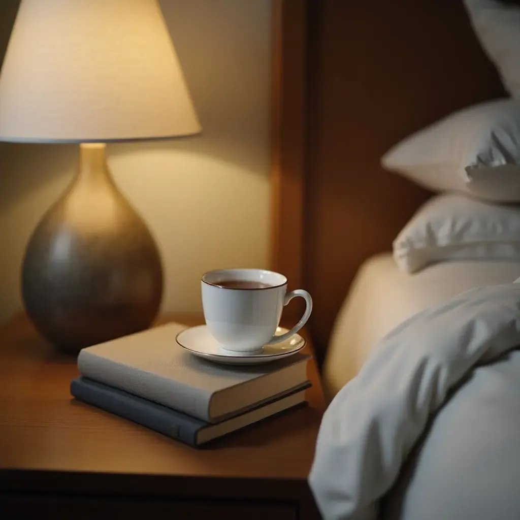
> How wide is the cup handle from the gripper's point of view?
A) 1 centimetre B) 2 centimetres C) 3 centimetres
C)
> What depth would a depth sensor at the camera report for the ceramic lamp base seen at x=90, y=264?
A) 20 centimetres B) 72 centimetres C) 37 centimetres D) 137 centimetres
D)
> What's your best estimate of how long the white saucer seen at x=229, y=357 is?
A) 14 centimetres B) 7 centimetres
A)
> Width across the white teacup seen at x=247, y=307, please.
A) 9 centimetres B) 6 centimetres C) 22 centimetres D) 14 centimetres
A)
